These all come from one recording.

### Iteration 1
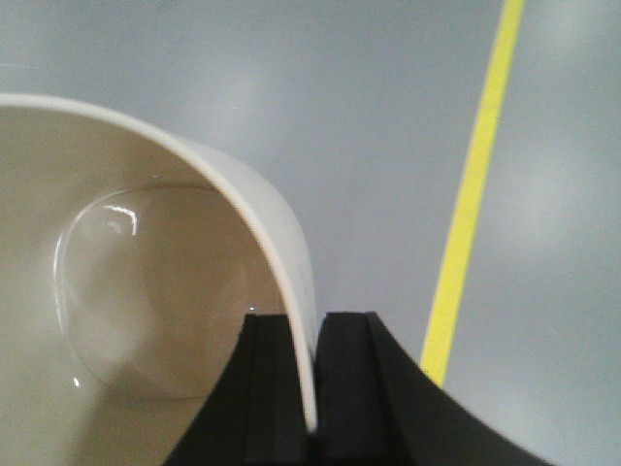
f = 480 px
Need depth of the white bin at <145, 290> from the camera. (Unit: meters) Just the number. 0.194
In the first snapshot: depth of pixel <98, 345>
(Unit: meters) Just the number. 0.189
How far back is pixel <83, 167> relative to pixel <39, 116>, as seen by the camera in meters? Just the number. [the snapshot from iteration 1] 0.030

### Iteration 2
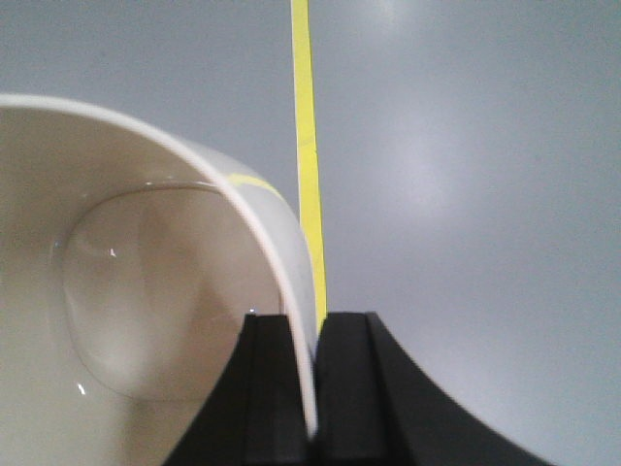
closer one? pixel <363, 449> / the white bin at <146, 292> pixel <363, 449>
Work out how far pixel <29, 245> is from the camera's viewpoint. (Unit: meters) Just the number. 0.170
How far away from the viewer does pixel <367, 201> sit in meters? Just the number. 1.228
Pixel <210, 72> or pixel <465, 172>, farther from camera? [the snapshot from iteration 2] pixel <210, 72>
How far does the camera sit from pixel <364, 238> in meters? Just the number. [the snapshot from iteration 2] 1.173
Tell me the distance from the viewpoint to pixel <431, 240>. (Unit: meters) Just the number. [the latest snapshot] 1.157
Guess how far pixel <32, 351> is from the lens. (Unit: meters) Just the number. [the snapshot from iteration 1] 0.175
